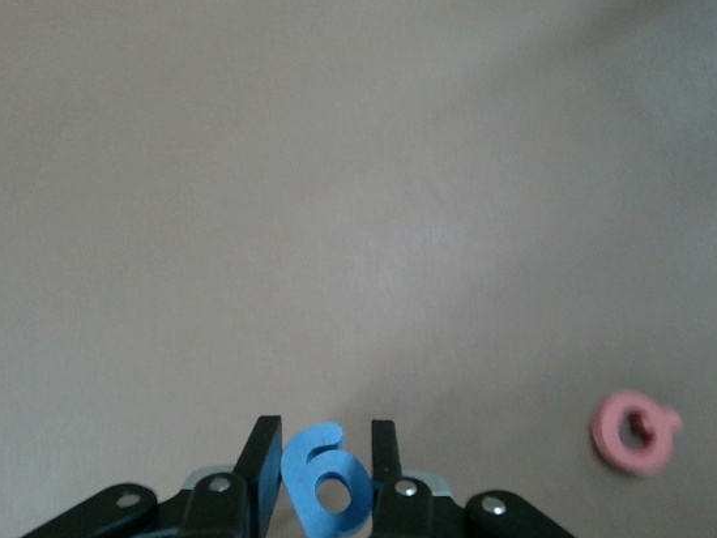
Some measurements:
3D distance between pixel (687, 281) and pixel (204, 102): 25.4cm
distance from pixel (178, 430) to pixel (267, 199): 10.7cm
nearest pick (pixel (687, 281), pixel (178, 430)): Pixel (178, 430)
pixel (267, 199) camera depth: 23.5cm
